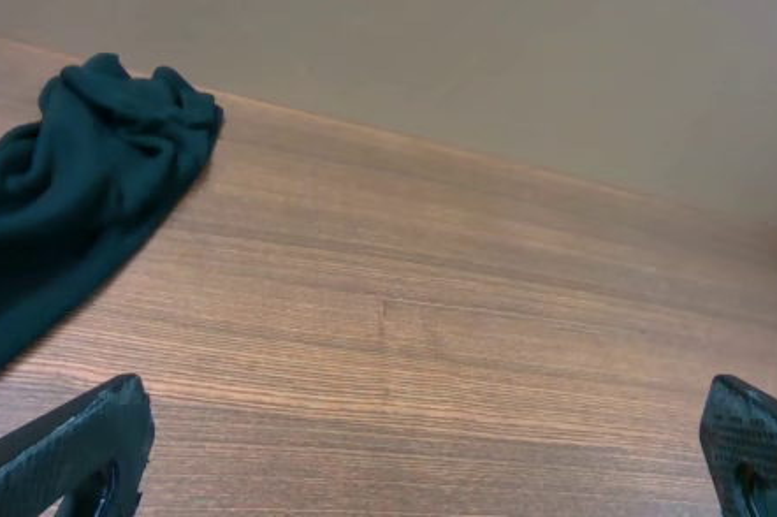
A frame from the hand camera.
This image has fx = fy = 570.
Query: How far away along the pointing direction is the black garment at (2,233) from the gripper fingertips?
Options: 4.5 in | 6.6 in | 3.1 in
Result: 6.6 in
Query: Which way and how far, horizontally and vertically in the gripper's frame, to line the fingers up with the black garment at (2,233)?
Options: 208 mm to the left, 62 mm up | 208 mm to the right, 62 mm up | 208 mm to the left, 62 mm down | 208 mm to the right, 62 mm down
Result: 208 mm to the left, 62 mm down
